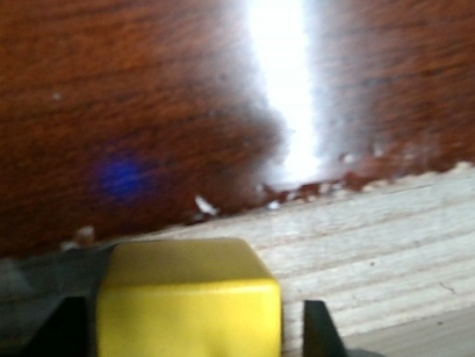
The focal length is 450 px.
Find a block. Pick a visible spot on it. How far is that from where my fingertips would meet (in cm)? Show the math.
Where the fingertips would meet: at (198, 318), depth: about 16.4 cm
Block: at (191, 309), depth: about 10.9 cm
Ahead = object depth - fingertip depth = 10.9 - 16.4 = -5.5 cm
Right of the fingertips: about 0.2 cm
Down from the fingertips: about -2.2 cm
Straight-line distance = sqrt(ahead^2 + right^2 + down^2) = sqrt((-5.5)^2 + 0.2^2 + (-2.2)^2) = 5.9 cm
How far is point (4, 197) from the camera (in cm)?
7.4
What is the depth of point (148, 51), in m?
0.076
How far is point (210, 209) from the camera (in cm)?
7.9
